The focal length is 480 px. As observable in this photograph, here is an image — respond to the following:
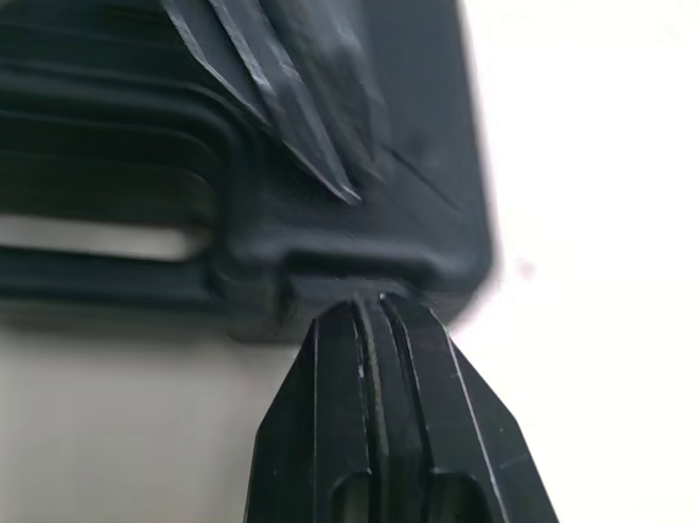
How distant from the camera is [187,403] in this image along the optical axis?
0.417 feet

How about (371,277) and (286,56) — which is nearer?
(286,56)

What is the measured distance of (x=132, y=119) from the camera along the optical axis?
0.341 feet

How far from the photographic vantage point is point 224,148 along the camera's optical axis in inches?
4.10

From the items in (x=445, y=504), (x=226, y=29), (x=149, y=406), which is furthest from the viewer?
(x=149, y=406)

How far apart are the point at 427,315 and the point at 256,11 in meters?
0.06

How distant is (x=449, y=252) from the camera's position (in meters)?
0.11

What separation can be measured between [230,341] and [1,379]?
58mm

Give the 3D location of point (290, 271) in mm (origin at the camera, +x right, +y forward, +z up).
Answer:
(-13, 102, -2)

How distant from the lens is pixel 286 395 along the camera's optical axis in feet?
0.21

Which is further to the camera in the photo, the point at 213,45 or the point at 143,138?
the point at 143,138

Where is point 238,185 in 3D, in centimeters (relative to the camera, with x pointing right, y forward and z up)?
(-2.4, 10.2, 1.6)

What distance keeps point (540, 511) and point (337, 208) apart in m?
0.07

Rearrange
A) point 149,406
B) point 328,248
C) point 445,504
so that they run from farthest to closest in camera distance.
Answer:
point 149,406 > point 328,248 > point 445,504

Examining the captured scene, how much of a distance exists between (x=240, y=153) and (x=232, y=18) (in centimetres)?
2.8

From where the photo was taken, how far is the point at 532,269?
165mm

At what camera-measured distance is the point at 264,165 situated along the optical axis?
10.2cm

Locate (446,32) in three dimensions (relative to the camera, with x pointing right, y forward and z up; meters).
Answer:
(0.027, 0.134, 0.064)

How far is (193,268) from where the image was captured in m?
0.12

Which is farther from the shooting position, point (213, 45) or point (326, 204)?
point (326, 204)

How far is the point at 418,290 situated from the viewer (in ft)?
0.35

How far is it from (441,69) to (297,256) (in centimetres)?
6.8

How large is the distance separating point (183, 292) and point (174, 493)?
0.05 meters
